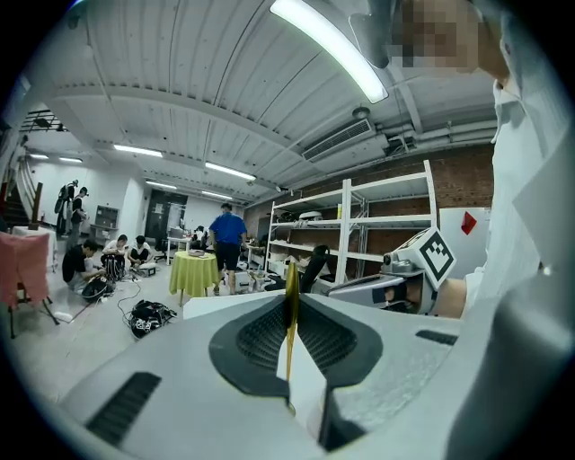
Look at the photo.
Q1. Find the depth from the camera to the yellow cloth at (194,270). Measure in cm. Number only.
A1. 154

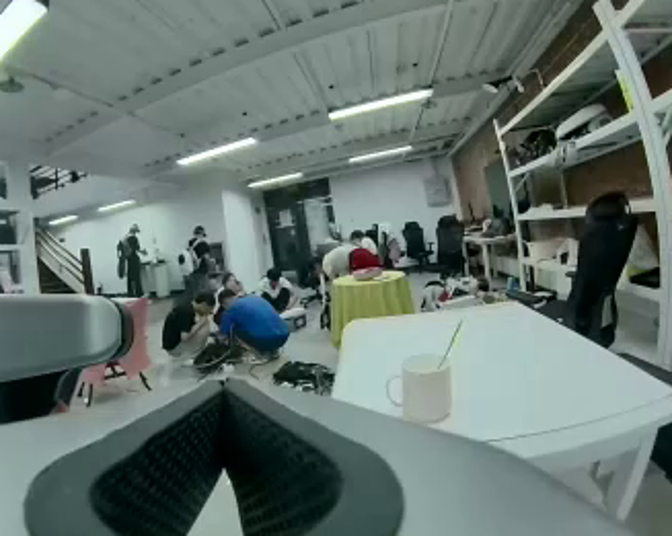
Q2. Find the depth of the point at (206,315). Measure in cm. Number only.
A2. 312

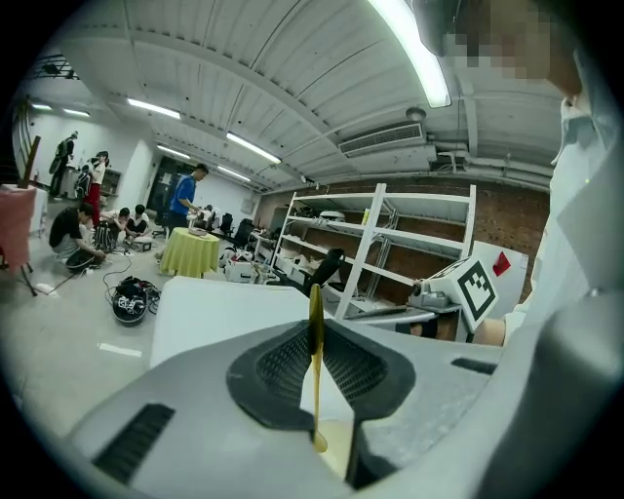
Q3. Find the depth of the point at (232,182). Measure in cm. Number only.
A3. 542

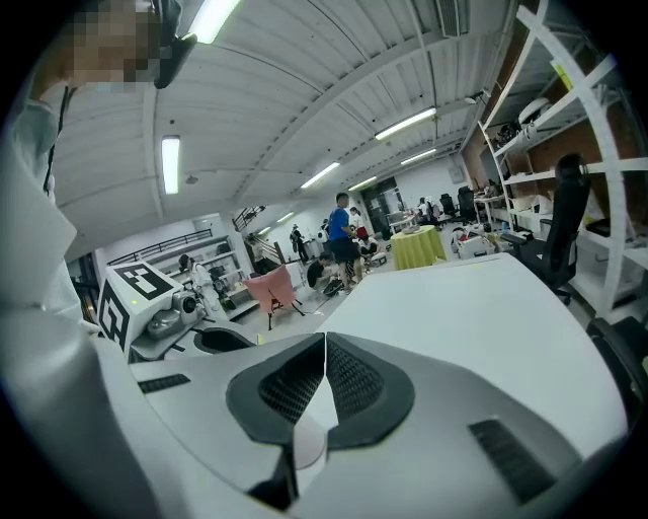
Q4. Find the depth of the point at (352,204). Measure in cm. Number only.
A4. 471

